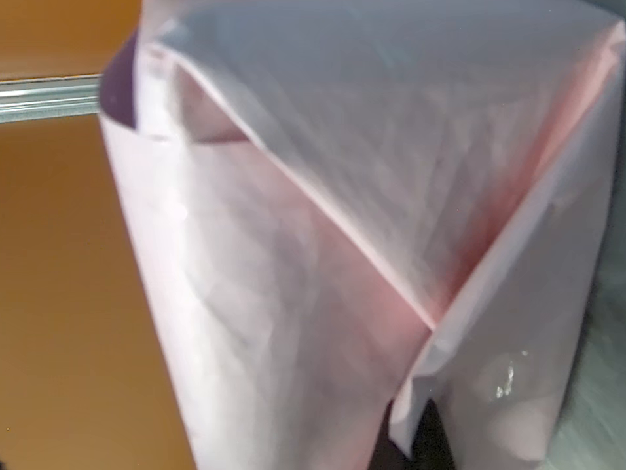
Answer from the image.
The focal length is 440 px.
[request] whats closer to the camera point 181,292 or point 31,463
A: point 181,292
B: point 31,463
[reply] A
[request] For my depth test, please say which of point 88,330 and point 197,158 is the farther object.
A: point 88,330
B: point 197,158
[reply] A
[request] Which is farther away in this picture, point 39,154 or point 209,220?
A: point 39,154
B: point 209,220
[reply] A
